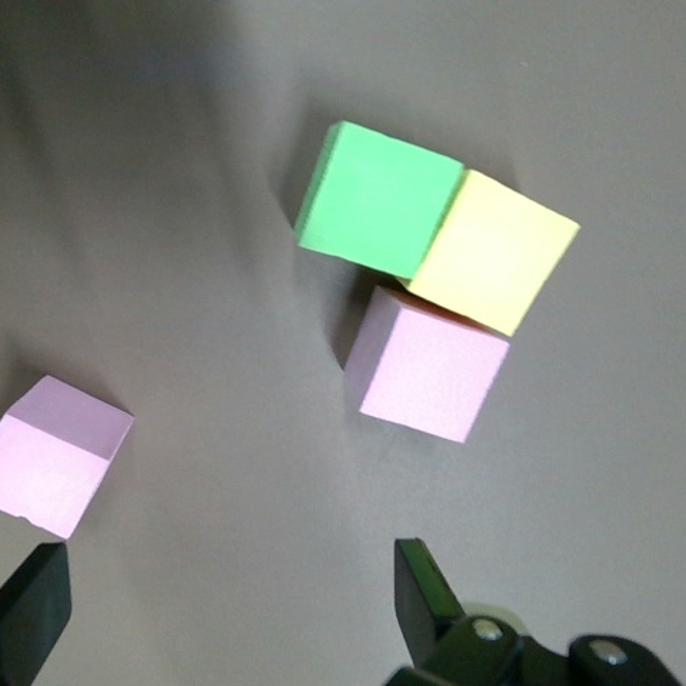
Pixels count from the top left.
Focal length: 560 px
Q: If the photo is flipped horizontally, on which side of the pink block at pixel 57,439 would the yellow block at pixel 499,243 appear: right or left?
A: left
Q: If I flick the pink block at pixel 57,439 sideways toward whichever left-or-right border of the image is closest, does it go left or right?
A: left
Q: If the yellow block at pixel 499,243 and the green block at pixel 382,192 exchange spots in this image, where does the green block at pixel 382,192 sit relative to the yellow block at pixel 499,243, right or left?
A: right
